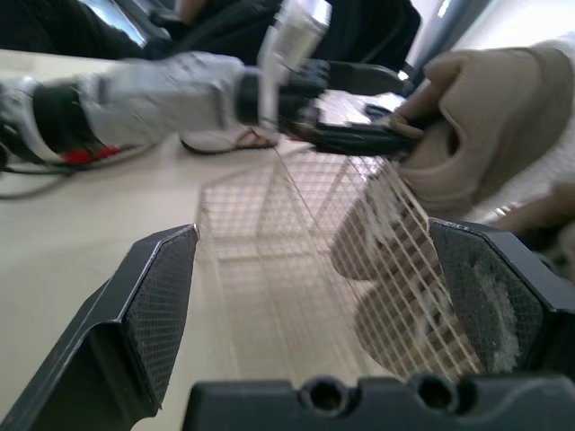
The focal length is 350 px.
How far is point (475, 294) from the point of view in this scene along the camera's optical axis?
80 millimetres

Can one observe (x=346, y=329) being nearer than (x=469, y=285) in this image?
No

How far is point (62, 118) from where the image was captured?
0.28m

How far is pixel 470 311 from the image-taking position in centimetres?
8.2

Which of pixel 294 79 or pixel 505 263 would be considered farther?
pixel 294 79

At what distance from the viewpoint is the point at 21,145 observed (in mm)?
277

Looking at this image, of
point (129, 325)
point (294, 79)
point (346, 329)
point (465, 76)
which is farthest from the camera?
point (346, 329)

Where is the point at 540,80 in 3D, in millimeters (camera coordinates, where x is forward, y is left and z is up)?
(185, -134, 72)

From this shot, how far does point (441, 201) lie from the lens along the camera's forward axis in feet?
0.79

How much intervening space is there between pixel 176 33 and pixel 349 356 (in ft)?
2.77

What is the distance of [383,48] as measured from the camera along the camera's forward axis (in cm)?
95.8

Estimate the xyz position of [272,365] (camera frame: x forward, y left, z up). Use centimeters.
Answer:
(33.0, 1.5, -14.2)

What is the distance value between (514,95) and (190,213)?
1.123ft

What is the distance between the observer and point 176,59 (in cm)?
29.4

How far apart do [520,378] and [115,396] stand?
2.64 inches

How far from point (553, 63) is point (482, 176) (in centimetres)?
6.9

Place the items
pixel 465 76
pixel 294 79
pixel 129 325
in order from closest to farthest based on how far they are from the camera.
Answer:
pixel 129 325 < pixel 465 76 < pixel 294 79

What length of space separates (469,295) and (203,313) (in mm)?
303

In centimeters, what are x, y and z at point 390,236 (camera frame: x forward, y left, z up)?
(29.2, -8.5, -1.7)

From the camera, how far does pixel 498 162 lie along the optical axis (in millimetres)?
210

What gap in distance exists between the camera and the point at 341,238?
0.37m

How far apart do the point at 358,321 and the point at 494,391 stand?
31.4 cm

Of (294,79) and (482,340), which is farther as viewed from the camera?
(294,79)
